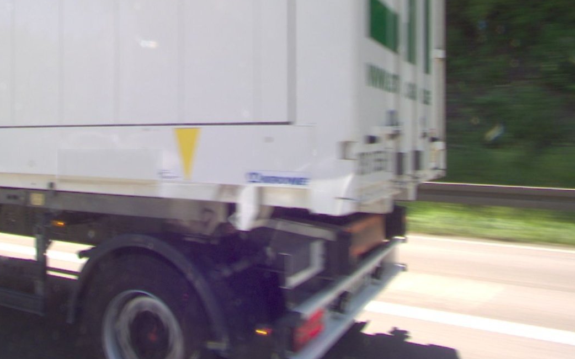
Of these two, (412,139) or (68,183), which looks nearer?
(412,139)

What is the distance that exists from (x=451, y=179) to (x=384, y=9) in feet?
2.22

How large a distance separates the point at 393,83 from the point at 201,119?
88 cm

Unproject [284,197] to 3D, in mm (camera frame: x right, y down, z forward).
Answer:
(-16, 72, 2351)

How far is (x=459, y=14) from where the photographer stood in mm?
2059

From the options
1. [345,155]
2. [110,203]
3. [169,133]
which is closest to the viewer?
[345,155]

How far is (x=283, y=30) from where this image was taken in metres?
2.31

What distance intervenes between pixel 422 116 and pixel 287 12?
697 millimetres

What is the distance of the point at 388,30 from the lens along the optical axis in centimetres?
216

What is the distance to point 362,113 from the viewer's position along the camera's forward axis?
2.22m

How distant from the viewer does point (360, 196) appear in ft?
7.35

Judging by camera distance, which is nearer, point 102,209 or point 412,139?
point 412,139

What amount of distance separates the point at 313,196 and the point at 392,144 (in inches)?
14.8

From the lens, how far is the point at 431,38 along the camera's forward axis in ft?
6.89

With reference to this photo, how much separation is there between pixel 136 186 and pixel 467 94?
5.19 ft

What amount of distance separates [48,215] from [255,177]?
2046mm

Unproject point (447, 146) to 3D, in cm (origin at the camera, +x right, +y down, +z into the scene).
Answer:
(57, -12, 209)

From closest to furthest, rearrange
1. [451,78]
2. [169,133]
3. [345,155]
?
[451,78] < [345,155] < [169,133]

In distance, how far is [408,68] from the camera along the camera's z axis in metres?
2.11

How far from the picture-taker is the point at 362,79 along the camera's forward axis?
2211mm

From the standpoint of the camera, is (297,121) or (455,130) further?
(297,121)

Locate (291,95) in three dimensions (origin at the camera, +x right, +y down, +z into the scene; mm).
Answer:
(13, -345, 2312)

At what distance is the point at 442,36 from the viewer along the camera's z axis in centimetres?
209
